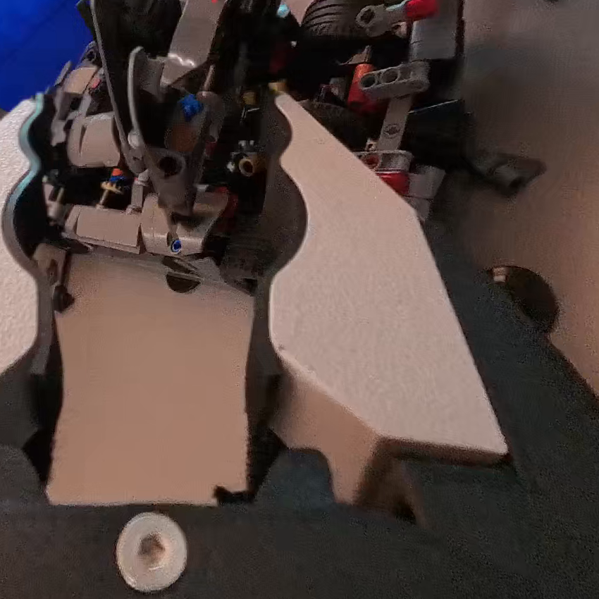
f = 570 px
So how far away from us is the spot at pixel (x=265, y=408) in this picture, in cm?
About 8.0 centimeters from the camera.

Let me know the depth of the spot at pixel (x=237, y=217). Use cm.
It's roughly 20.2 centimeters from the lens.

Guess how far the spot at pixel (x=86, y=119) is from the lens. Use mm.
About 193 millimeters.

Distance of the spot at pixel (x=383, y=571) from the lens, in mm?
It's roughly 58 millimeters from the lens.

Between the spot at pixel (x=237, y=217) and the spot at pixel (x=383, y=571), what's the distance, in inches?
That's roughly 6.1 inches.

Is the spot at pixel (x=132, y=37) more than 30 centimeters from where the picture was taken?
No.

